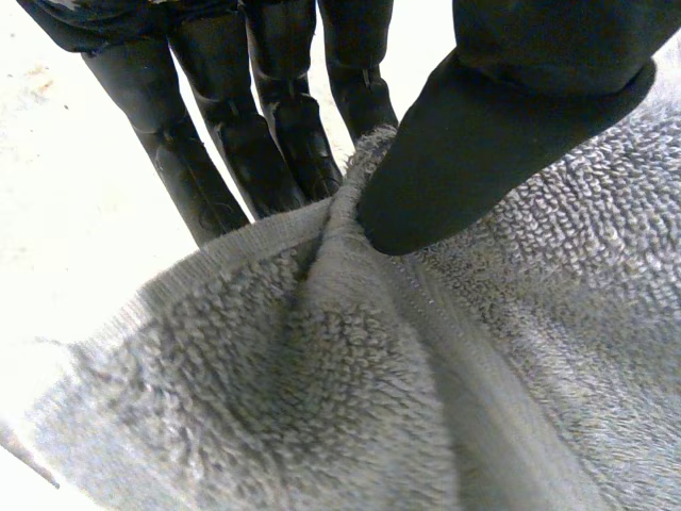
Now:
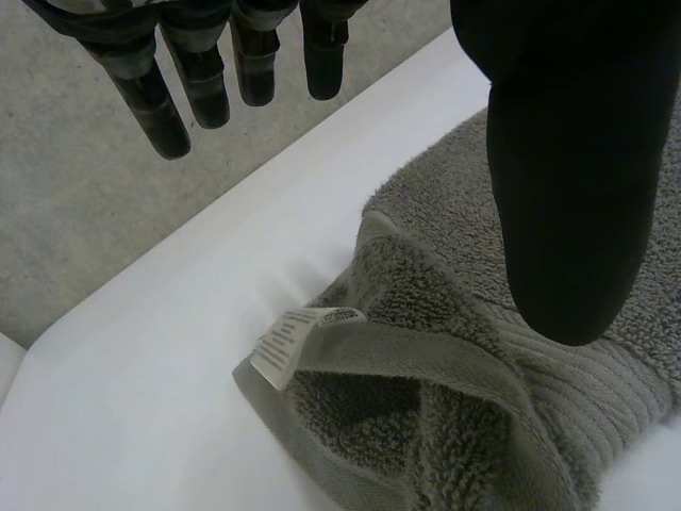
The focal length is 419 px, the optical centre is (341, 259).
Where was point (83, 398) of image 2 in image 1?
out of view
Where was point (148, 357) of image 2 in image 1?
out of view
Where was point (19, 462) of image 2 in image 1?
out of view
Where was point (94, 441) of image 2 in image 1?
out of view
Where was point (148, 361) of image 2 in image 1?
out of view
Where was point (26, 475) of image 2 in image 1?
out of view
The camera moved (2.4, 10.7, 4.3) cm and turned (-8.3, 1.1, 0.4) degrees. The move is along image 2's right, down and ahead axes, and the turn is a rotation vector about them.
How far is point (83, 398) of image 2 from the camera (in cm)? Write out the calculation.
In image 1: out of view, so can't triangulate
Estimated depth ≈ 38.8 cm
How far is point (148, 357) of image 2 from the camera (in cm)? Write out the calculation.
In image 1: out of view, so can't triangulate
Estimated depth ≈ 39.0 cm
